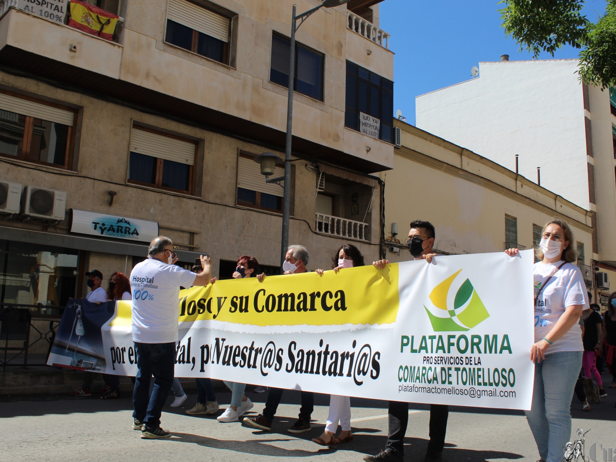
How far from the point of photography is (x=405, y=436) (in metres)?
5.86

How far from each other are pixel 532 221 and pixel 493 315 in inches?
1173

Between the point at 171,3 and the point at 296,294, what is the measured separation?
12.2 meters

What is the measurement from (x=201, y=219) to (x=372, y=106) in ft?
27.3

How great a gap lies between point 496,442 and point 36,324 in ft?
33.5

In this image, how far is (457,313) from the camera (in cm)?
432

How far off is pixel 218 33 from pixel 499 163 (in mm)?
24813

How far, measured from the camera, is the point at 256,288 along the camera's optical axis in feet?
19.6

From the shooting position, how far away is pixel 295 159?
13.9 meters

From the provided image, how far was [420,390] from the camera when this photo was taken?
14.1 ft

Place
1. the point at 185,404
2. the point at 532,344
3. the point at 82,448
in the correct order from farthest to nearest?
the point at 185,404, the point at 82,448, the point at 532,344

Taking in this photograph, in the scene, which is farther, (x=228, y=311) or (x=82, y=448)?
(x=228, y=311)

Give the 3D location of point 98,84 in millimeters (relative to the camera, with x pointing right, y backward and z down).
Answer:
(-5106, -13598, -3580)

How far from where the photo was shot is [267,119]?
16.3 metres

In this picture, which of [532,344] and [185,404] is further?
[185,404]

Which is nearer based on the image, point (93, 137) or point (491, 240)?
point (93, 137)

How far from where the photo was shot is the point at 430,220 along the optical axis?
23.5m

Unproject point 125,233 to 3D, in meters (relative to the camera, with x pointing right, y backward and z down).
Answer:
(-4.56, -13.94, 0.06)

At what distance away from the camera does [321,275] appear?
5407 millimetres

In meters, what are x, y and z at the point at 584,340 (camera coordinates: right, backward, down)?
(4.54, -9.04, 1.80)

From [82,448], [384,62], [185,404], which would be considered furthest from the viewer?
[384,62]

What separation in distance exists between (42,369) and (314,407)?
4.48 meters

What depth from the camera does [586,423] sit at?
707cm
